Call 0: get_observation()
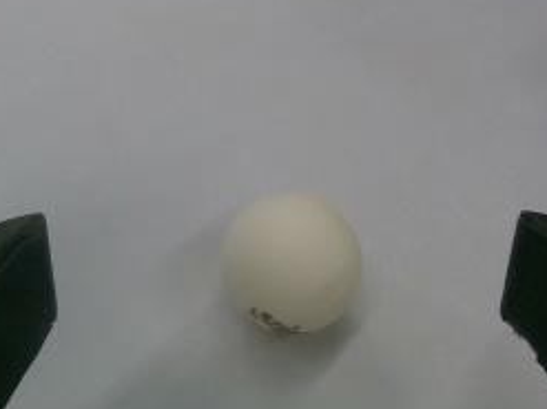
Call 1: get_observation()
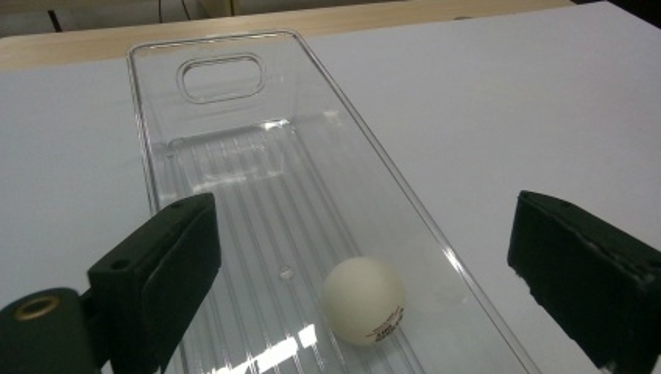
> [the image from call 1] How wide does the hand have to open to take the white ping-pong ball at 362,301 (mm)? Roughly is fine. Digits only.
37
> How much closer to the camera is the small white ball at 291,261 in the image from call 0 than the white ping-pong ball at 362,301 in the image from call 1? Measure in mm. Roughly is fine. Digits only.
25
